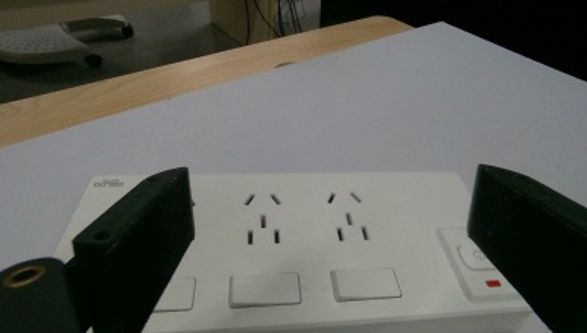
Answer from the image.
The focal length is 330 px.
Q: Depth reading at the surface at column 183, row 143?
[A] 103.0cm
[B] 49.3cm
[C] 23.6cm
[D] 11.3cm
A: [C]
Q: How far away does the surface at column 345, row 198 sit from the point where this was shot?
[A] 42.7cm
[B] 17.8cm
[C] 27.6cm
A: [B]
Q: is the camera less than 60cm away from the surface at column 408, row 113
[A] No
[B] Yes
A: [B]
